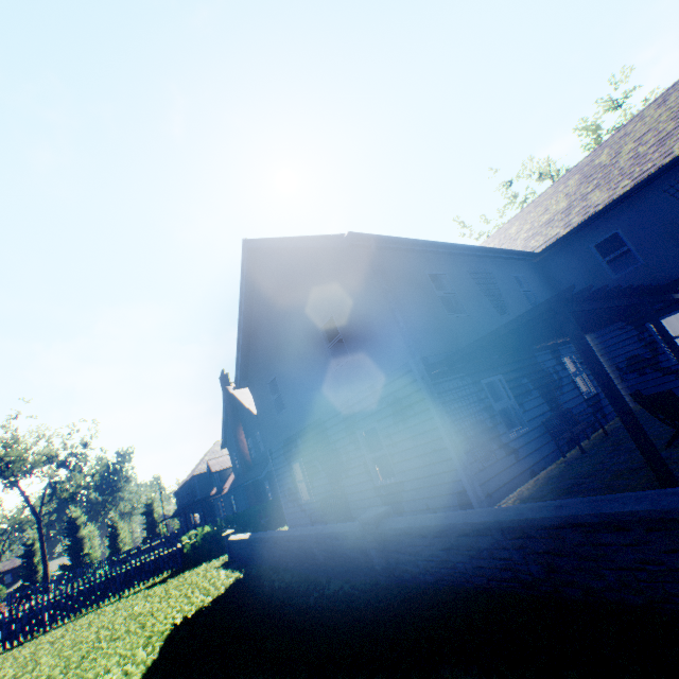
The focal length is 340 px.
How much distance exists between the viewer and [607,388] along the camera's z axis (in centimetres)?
520

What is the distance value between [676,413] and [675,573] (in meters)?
4.49

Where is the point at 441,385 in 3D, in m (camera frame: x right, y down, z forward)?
(2.44, 1.10, 8.10)

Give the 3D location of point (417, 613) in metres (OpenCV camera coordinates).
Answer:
(0.94, 3.31, 4.10)

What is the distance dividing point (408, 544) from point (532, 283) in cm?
1210

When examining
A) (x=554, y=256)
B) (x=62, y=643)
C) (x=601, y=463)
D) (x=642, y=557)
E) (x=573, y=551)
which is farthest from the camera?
(x=554, y=256)

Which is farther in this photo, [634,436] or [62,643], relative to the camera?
[62,643]

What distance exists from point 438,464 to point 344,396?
3.56 m

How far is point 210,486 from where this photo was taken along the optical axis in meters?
46.0

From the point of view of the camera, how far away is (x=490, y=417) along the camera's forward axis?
846cm

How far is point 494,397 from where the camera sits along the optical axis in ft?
30.9

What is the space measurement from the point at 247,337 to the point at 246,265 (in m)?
3.43

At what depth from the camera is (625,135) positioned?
15125 millimetres

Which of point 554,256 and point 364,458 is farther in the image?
point 554,256

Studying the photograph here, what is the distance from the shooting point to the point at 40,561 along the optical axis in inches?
2089

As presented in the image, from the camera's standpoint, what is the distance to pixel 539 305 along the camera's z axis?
591cm

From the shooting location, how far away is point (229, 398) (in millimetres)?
28984

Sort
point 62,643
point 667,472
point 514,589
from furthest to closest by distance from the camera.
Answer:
point 62,643 > point 667,472 > point 514,589

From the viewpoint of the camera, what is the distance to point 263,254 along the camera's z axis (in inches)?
546

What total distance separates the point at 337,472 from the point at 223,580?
446 centimetres

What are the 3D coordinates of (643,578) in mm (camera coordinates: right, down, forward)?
(2527, 1989, 2822)

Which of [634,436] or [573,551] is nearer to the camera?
[573,551]

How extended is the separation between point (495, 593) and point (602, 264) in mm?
13618
